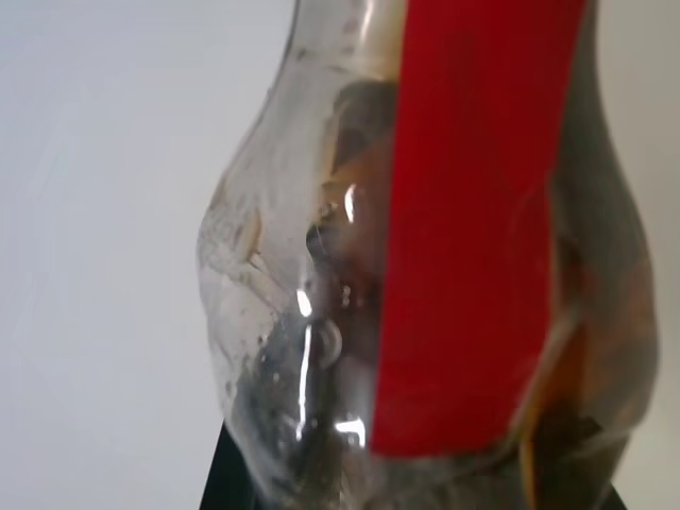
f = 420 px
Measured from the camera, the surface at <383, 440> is 6.6 cm away.
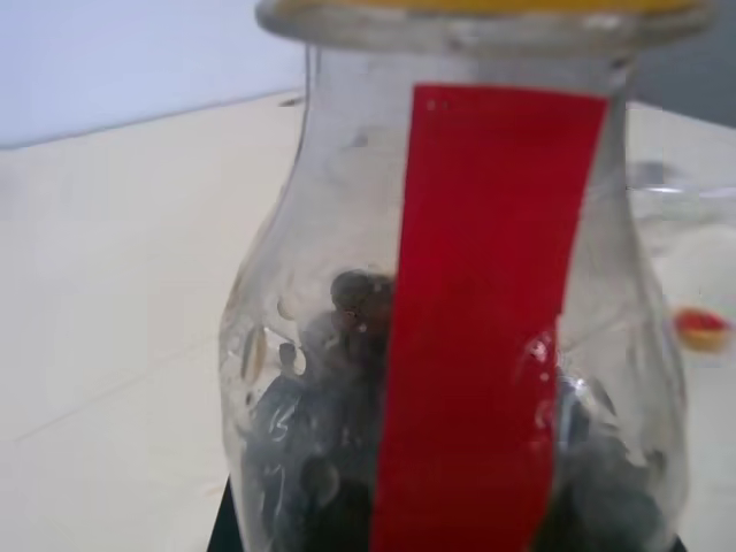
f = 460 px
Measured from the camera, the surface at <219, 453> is 21.4 cm away.
